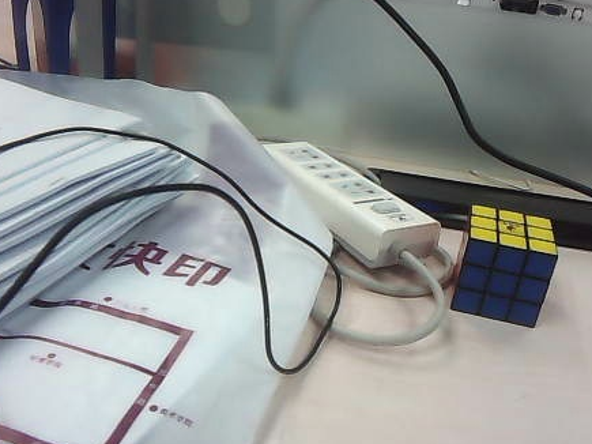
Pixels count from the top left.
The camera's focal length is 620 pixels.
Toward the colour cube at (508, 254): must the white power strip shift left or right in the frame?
right

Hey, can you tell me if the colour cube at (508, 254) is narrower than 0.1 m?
Yes

